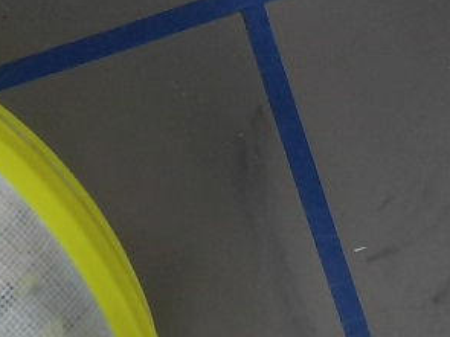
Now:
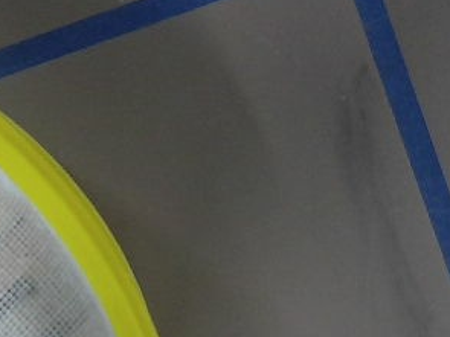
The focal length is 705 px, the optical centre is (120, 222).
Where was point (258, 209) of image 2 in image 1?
[164, 231]
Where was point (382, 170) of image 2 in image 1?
[273, 199]
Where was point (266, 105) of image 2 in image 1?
[173, 140]
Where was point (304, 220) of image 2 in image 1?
[204, 241]
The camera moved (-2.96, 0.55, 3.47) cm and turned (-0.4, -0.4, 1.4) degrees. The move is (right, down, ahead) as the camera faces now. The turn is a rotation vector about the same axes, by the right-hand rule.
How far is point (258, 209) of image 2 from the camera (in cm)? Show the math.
Match in image 1: (164, 231)
Lens distortion: small
Corrected for the turn = (164, 231) rotated by (0.4, 0.4, -1.4) degrees = (169, 225)
Shift in x = 169 - 258 = -89 px
Pixels from centre = 169 - 120 = 49 px
Depth = (focal length * move right - pixels from centre * move ahead) / shift = (705 * (-2.96) - 49 * 3.47) / (-89) = (-2086.8 - 170.03) / (-89) = -2256.83 / (-89) = 25.4 cm
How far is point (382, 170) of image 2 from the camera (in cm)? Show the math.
Match in image 1: (273, 199)
Lens distortion: small
Corrected for the turn = (273, 199) rotated by (0.4, 0.4, -1.4) degrees = (278, 190)
Shift in x = 278 - 382 = -104 px
Pixels from centre = 278 - 120 = 158 px
Depth = (focal length * move right - pixels from centre * move ahead) / shift = (705 * (-2.96) - 158 * 3.47) / (-104) = (-2086.8 - 548.26) / (-104) = -2635.06 / (-104) = 25.3 cm
